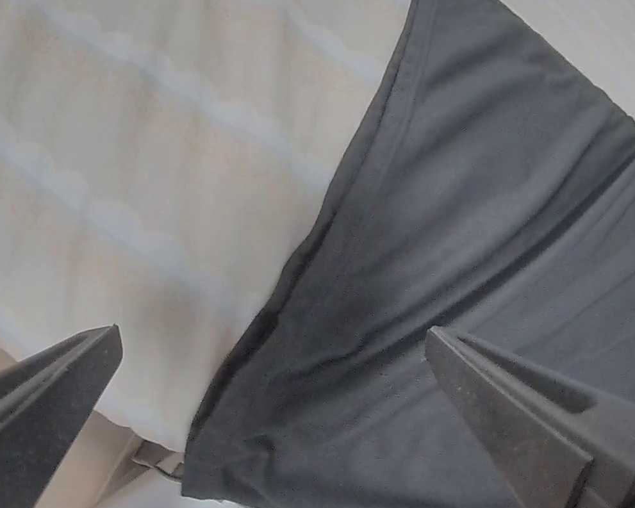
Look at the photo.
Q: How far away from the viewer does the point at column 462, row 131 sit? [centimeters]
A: 19.8 centimeters
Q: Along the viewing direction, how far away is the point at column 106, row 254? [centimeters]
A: 13.6 centimeters
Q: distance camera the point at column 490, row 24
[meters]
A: 0.210 meters
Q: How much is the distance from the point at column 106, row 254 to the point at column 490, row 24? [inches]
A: 12.1 inches
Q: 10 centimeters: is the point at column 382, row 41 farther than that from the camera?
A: yes
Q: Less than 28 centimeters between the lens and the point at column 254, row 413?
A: yes
